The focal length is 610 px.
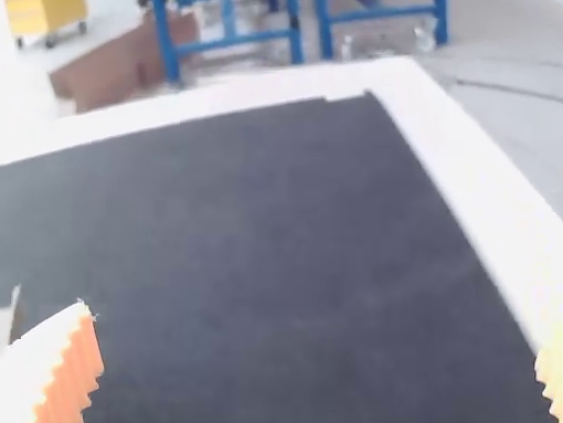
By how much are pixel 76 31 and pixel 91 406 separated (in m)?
4.840

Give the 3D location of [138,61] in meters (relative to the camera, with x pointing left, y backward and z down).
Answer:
(0.782, -3.129, -0.817)

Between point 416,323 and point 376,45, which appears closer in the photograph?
point 416,323

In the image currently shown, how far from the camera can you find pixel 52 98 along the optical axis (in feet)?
10.972

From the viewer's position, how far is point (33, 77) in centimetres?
382.4

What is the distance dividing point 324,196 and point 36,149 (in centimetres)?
57.1

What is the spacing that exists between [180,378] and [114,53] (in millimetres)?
2769

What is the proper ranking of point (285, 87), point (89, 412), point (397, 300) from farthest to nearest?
point (285, 87) → point (397, 300) → point (89, 412)

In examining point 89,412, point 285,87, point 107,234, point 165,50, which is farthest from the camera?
point 165,50

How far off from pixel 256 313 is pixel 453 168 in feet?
1.133

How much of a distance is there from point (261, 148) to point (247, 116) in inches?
4.72

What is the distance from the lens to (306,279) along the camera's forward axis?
2.030 feet

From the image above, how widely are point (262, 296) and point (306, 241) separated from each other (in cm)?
9.6

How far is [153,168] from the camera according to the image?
86.8 centimetres

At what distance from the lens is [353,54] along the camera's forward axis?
135.64 inches

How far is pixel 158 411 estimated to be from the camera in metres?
0.495

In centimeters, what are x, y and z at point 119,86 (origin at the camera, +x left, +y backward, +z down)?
(86.6, -307.6, -66.7)

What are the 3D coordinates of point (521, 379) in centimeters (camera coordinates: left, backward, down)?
(-20.3, -46.7, 14.3)

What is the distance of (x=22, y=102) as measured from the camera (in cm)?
343.0

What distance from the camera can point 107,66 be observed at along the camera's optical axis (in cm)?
298.1

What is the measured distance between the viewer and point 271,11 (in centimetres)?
406.2

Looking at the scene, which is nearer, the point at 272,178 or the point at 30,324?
the point at 30,324

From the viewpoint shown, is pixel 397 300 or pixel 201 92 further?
pixel 201 92
